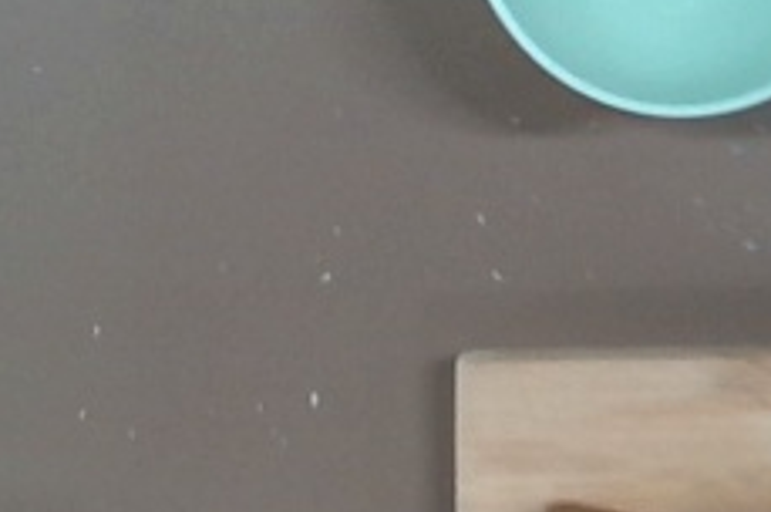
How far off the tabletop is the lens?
about 413 mm
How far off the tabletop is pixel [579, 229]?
about 0 mm
